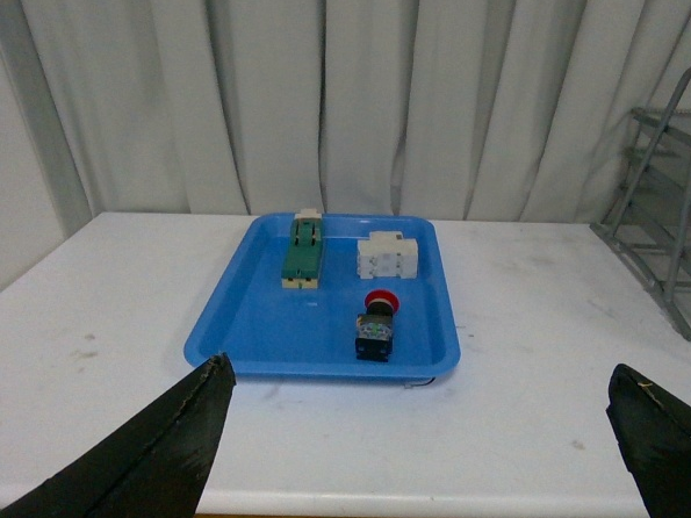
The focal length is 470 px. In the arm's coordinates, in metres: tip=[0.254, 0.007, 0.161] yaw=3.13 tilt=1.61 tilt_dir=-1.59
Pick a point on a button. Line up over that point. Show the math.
Button: at (376, 323)
Spot straight below the gripper: below the picture
Error right in the picture ≈ 0.003 m
Error up in the picture ≈ 0.303 m
Picture right, in the arm's axes = (cos(yaw), sin(yaw)) = (cos(3.13), sin(3.13)) = (-1.000, 0.012)
Picture up, in the arm's axes = (-sin(yaw), cos(yaw)) = (-0.012, -1.000)
Move = error right · picture right + error up · picture up = 0.003 · (-1.000, 0.012) + 0.303 · (-0.012, -1.000) = (-0.007, -0.303) m
New position = tip + move = (0.254, 0.007) + (-0.007, -0.303) = (0.247, -0.296) m
Length of the move = √((-0.007)² + (-0.303)²) = 0.303 m
Lined up to begin with (within 0.02 m)? 0.303 ≥ 0.02, so no
